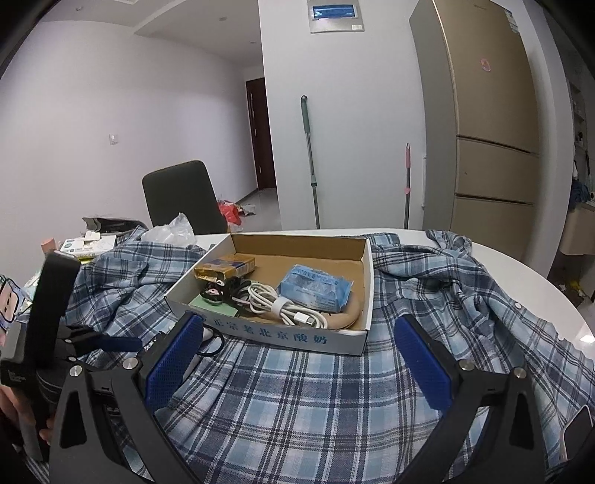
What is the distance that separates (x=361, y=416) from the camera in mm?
147

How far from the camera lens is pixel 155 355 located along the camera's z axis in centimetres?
6.7

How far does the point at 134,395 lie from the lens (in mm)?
45

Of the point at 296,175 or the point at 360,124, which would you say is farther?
the point at 296,175

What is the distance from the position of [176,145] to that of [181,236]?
7.128 feet

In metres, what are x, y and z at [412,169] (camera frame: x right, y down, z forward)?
(0.709, -0.481, 1.204)

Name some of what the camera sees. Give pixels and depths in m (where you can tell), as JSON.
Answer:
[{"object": "box", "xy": [283, 335], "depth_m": 0.213}, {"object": "gold packet", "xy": [223, 266], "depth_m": 0.306}, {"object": "white cable", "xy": [286, 309]}, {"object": "fridge", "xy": [483, 123]}, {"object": "black chair", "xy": [179, 194], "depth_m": 0.994}, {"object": "blue packet", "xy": [316, 289], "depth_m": 0.248}]

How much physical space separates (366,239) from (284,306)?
0.554ft

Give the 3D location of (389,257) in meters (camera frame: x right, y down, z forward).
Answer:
(0.141, 0.013, 0.326)

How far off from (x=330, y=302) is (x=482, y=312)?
17.8 cm

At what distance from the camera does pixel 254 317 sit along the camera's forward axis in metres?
0.270

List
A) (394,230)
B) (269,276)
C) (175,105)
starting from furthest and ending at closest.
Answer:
(175,105) → (394,230) → (269,276)

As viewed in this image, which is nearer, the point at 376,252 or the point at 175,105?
the point at 376,252

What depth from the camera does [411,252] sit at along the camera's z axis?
1.048ft

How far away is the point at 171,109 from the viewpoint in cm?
183.8

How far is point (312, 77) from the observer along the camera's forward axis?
1081mm

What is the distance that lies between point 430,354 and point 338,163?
4.461ft

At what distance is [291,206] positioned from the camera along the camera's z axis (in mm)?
1490
